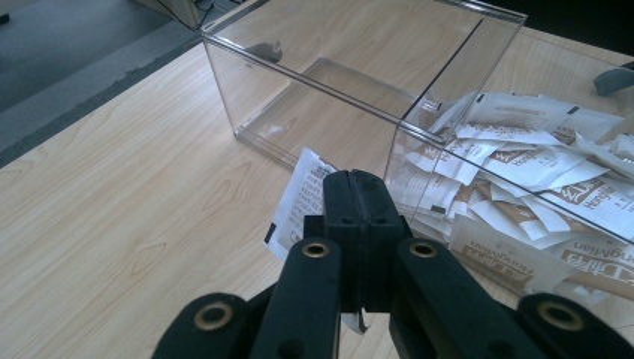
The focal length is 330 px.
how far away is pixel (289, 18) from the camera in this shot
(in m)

Roughly 0.307 m.

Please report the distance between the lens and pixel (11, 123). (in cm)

Roughly 117.7 cm.

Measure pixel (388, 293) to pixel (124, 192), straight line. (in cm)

Roughly 27.6 cm.

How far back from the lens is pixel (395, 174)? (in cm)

Roughly 22.7 cm.

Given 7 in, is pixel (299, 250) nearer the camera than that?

Yes.

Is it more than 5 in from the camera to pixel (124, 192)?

Yes.

